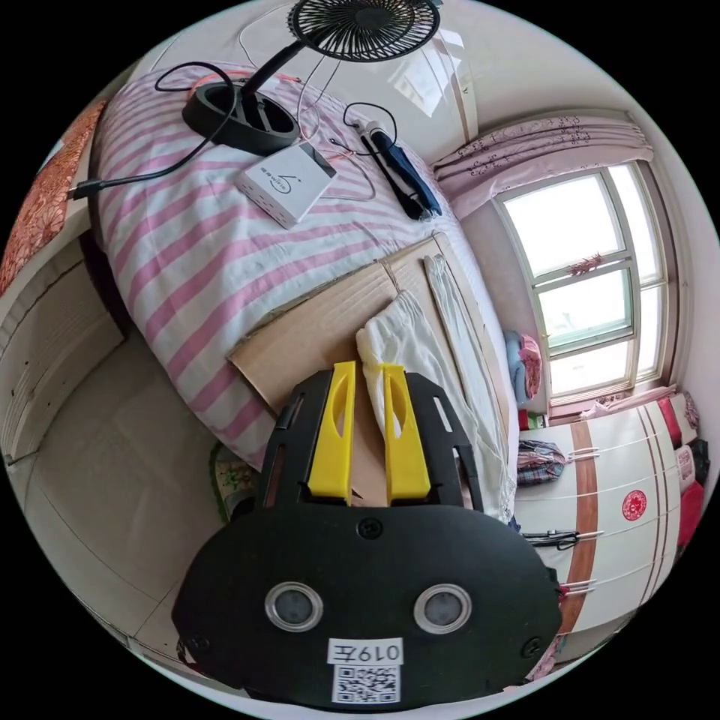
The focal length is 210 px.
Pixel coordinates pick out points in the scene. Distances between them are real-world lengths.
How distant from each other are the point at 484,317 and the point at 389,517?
4.823 ft

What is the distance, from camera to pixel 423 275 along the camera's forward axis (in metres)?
0.465

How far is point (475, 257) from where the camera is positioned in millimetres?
1817

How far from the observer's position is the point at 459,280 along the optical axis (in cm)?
78.9

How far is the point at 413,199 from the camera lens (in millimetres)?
525

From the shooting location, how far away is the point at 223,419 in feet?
0.543

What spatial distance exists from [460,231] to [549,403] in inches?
113.71

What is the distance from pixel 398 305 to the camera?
0.281m

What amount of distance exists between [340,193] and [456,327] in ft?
1.471

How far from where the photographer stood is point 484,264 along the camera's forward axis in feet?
6.001

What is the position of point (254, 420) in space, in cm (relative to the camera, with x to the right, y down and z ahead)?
(-9.7, 4.9, 17.2)

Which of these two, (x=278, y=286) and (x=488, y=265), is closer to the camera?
(x=278, y=286)

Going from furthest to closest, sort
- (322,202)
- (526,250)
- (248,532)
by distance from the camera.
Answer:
1. (526,250)
2. (322,202)
3. (248,532)

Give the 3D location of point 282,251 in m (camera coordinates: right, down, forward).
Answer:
(-0.086, -0.121, 0.198)

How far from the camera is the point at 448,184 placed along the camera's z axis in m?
1.407

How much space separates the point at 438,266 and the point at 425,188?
343mm

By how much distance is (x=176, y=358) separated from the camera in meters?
0.140

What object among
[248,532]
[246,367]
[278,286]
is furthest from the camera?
[278,286]

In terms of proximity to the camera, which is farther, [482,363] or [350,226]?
[482,363]

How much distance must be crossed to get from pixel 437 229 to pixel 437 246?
25.7 cm

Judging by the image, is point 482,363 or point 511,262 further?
point 511,262

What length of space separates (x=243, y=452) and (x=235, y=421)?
0.125 feet

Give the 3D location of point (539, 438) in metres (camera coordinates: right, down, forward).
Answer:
(2.405, 0.987, 2.167)
